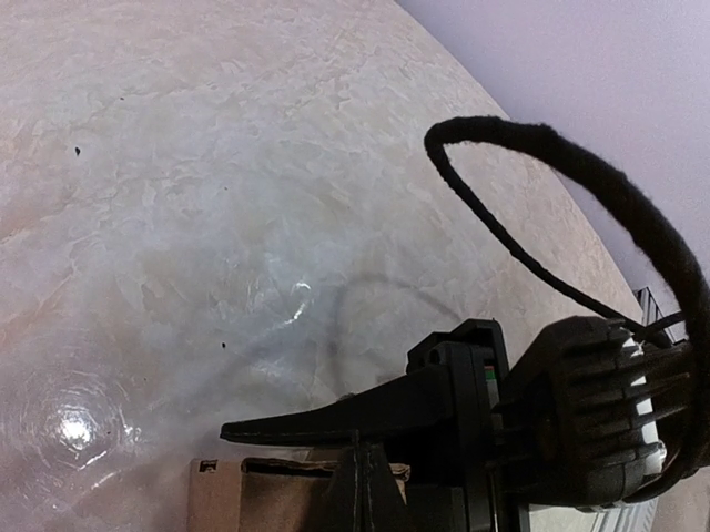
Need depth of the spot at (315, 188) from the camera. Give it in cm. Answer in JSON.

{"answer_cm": 26.1}

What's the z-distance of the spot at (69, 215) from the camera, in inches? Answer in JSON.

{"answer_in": 6.5}

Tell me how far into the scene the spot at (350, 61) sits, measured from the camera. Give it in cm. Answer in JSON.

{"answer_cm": 36.5}

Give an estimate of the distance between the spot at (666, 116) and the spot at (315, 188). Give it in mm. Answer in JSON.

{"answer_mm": 533}

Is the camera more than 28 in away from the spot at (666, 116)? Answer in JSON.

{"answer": false}

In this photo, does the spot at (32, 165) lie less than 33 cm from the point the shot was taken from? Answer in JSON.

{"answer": true}

